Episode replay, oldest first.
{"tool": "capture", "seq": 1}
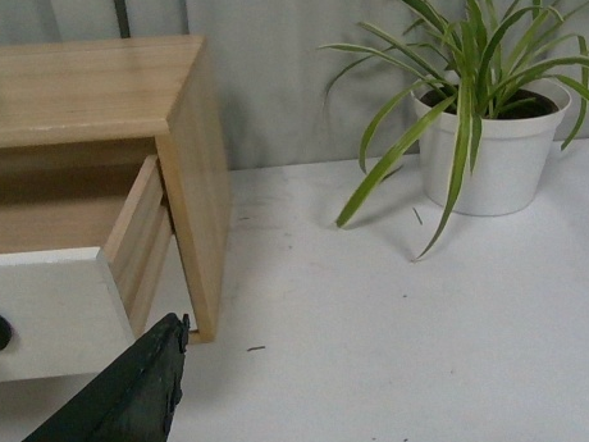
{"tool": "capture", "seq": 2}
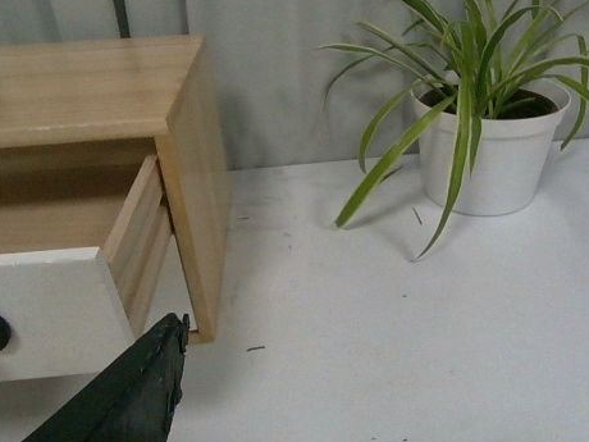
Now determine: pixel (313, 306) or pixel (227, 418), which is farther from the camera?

Pixel (313, 306)

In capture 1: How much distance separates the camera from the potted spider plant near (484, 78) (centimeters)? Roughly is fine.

Approx. 55 cm

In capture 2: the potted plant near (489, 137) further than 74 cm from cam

Nope

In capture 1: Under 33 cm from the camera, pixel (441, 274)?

Nope

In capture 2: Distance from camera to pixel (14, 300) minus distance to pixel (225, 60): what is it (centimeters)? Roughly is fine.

Approx. -39 cm

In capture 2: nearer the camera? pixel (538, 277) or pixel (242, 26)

Pixel (538, 277)

